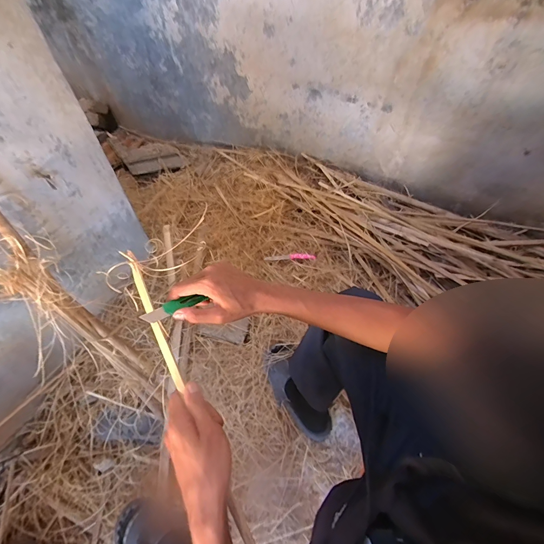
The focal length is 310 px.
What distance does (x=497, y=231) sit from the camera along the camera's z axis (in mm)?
1241

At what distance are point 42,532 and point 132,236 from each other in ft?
2.730

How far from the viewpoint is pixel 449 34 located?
3.169 feet

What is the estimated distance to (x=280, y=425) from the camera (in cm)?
89.0

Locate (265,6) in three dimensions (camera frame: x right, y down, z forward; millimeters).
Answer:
(-21, -885, 1024)

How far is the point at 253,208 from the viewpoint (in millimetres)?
1217

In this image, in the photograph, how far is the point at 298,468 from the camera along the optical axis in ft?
2.744

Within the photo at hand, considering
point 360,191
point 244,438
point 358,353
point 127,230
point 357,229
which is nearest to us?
point 358,353

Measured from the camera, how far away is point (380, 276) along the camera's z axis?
1.130 metres

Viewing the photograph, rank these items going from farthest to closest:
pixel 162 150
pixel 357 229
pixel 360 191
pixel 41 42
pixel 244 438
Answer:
pixel 162 150 > pixel 360 191 > pixel 357 229 > pixel 244 438 > pixel 41 42

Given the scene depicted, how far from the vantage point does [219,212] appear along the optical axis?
4.152 ft

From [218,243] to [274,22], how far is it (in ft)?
2.575

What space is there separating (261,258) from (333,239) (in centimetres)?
27.9

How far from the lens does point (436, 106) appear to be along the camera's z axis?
110.2 cm

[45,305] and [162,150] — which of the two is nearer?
[45,305]

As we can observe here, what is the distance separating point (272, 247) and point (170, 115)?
918 millimetres

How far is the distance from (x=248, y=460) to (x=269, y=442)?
0.233 feet

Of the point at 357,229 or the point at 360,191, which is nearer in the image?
the point at 357,229

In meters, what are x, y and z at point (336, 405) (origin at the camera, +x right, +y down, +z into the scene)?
(0.192, 0.400, 0.934)

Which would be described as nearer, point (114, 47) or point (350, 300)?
point (350, 300)

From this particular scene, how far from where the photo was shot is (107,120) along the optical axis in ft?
5.351

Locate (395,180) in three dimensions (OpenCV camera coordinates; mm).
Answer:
(524, -389, 1318)

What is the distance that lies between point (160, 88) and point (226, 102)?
367 millimetres
